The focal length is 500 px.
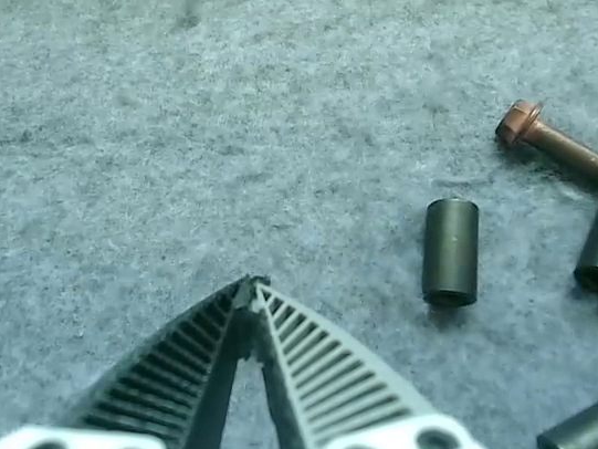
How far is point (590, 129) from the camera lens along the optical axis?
20.4 centimetres

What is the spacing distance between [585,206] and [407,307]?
7.8 cm

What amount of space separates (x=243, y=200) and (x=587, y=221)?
5.09 inches

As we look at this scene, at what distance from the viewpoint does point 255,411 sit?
0.547 ft

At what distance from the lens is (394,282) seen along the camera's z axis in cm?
18.2

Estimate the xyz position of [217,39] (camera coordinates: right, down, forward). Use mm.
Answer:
(-39, -89, 236)

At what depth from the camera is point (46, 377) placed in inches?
6.89

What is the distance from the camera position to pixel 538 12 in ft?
0.755

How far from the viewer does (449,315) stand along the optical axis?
0.579 feet

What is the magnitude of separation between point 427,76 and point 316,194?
75 millimetres

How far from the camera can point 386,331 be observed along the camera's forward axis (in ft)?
0.576

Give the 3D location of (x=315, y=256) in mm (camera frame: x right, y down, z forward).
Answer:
(6, 12, 188)

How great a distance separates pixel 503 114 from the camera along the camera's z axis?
209 millimetres

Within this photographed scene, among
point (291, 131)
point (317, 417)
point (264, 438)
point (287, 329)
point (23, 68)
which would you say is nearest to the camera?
point (317, 417)

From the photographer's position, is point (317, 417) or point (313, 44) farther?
point (313, 44)

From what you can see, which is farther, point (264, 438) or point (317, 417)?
point (264, 438)

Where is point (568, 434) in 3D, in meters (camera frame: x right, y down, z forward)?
(0.077, 0.060, 0.148)

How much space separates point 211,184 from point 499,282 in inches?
4.54

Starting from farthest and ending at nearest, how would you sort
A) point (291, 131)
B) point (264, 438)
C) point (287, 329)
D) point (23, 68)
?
point (23, 68)
point (291, 131)
point (264, 438)
point (287, 329)

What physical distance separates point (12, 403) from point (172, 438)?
0.415 ft

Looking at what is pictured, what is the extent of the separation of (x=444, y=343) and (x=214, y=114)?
0.433 ft

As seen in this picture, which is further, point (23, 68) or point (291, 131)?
point (23, 68)

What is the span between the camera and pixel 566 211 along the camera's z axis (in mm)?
190
